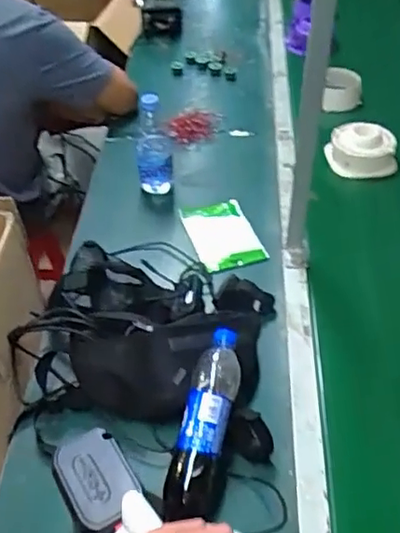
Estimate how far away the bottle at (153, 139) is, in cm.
113.4
